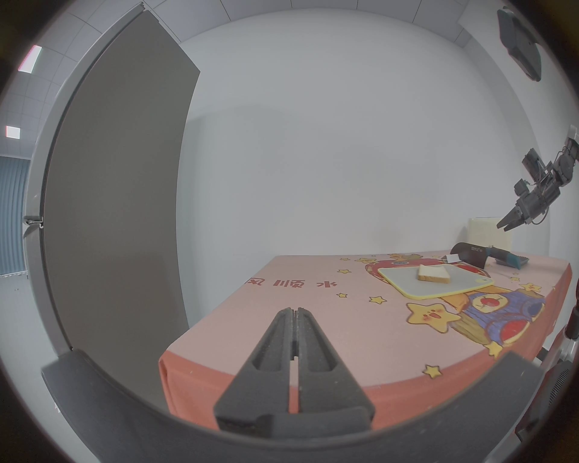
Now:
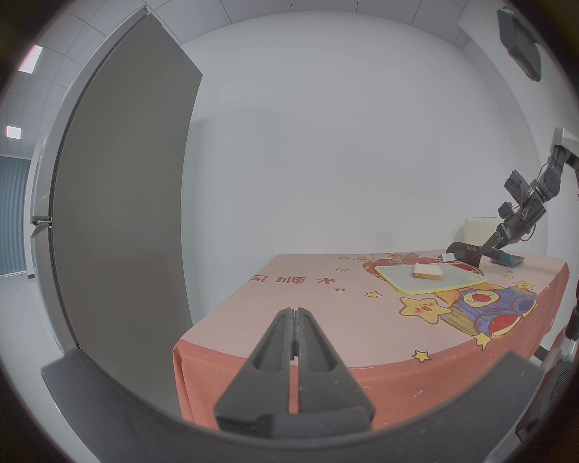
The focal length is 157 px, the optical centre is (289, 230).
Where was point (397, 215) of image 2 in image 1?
[400, 215]
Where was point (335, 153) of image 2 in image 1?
[336, 151]
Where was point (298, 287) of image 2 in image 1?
[297, 292]
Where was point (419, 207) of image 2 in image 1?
[422, 207]
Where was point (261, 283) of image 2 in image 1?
[257, 286]
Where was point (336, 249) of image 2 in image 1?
[337, 250]
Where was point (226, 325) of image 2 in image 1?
[217, 337]
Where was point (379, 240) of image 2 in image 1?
[381, 241]
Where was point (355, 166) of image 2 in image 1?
[356, 164]
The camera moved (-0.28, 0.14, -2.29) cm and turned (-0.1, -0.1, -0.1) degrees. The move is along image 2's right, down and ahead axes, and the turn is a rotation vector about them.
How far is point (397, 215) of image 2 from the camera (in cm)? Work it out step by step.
In image 1: (400, 215)
Lens distortion: too large to triangulate
Estimated depth ≈ 58.7 cm
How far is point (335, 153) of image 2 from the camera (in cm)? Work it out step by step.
In image 1: (336, 151)
Lens distortion: too large to triangulate
Estimated depth ≈ 59.5 cm
